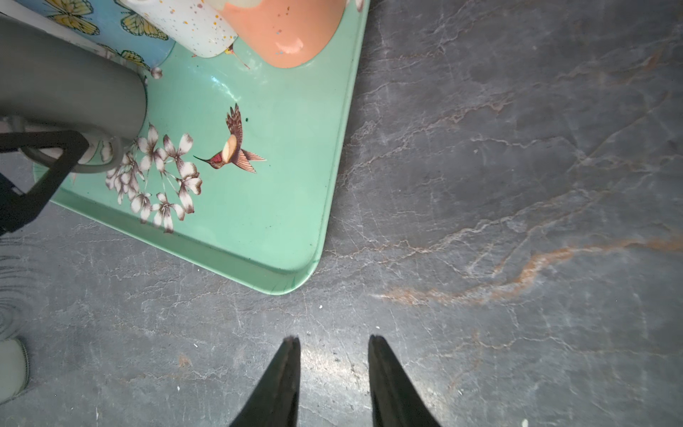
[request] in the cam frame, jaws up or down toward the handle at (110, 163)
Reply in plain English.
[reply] In the gripper's camera frame, the direction toward the handle at (110, 163) is up.
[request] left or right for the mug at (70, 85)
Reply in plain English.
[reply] The mug at (70, 85) is positioned to the gripper's left.
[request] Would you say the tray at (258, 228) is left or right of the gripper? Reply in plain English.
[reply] To center on the tray at (258, 228), the arm must translate left.
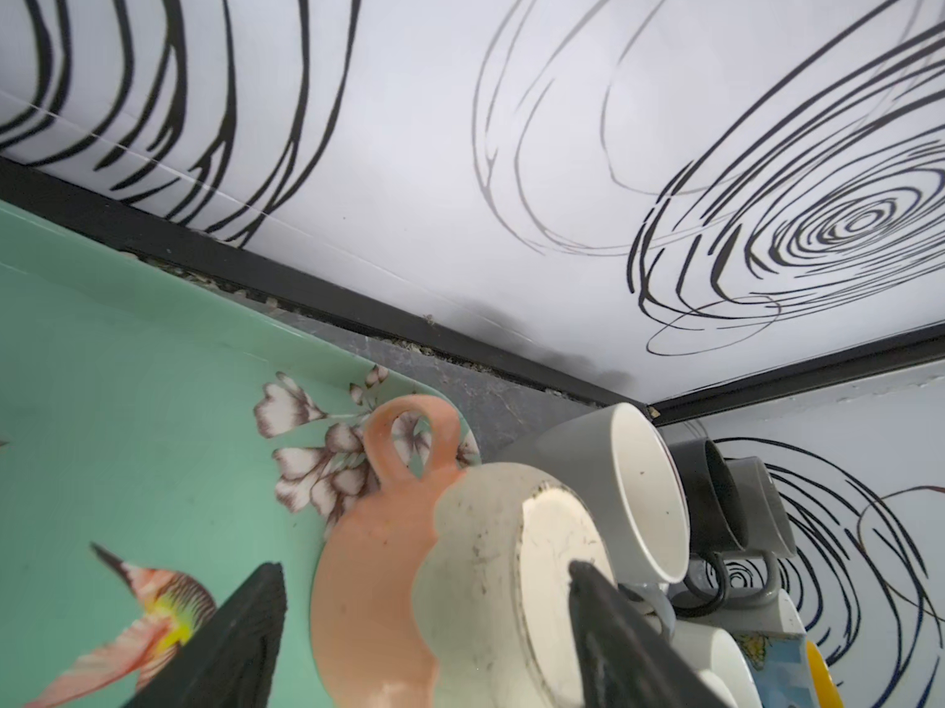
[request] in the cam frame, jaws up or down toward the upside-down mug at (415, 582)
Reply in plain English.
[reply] In the gripper's camera frame, the direction toward the upside-down mug at (415, 582) is down.
